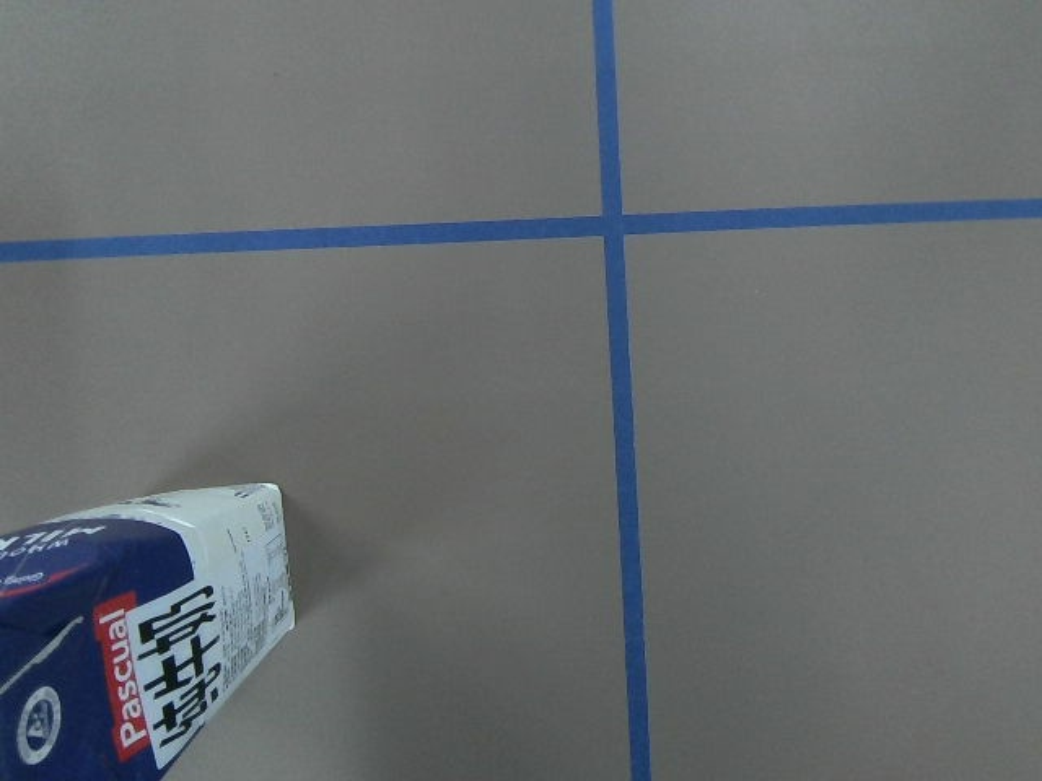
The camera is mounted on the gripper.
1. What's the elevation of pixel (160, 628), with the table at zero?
about 13.3 centimeters
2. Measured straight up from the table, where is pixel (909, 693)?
about 0.0 centimeters
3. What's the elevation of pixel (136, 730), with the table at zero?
about 15.0 centimeters
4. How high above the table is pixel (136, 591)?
about 14.1 centimeters
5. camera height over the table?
about 37.7 centimeters
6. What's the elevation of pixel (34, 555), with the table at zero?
about 14.7 centimeters
